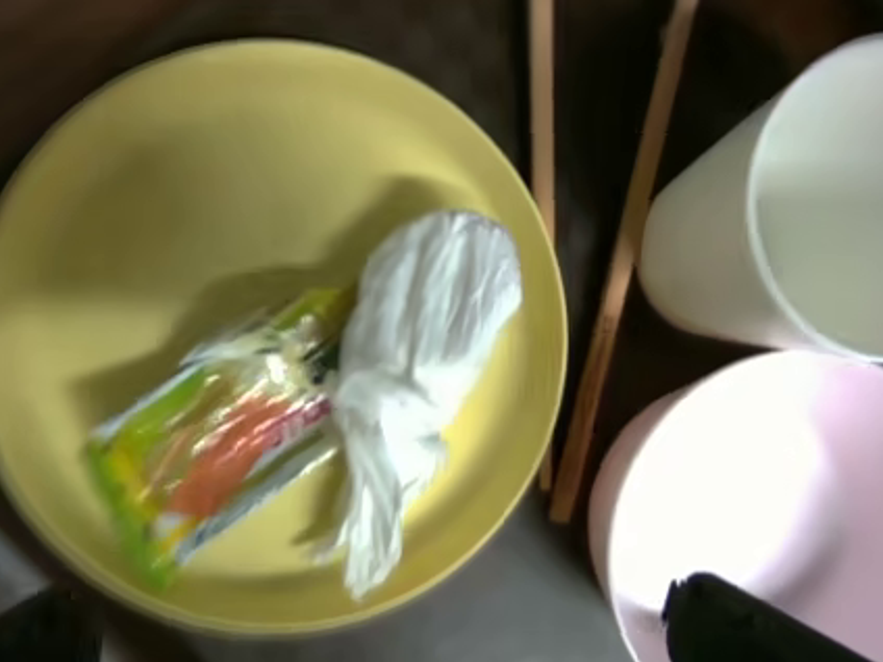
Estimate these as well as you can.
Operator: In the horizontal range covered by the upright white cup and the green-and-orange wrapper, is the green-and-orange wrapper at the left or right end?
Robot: Left.
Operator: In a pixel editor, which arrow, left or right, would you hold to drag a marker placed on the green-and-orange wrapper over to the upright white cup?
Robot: Right.
